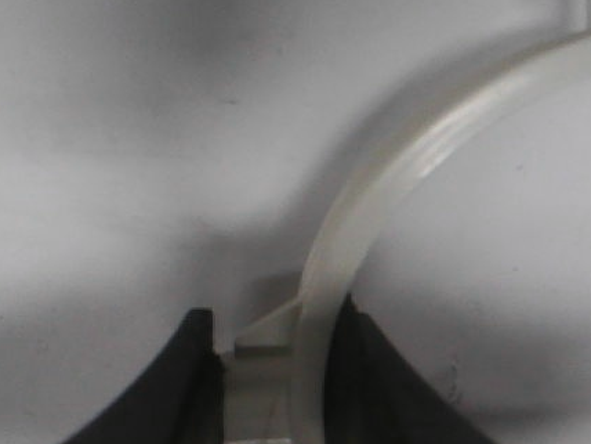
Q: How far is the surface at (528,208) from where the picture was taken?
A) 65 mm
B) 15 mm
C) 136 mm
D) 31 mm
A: C
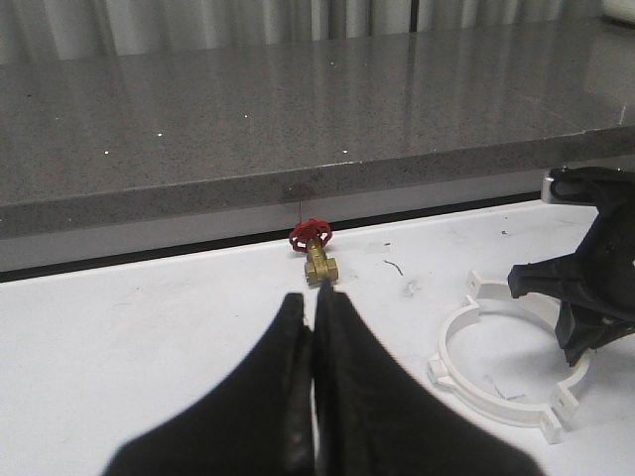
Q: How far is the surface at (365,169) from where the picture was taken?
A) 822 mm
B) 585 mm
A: B
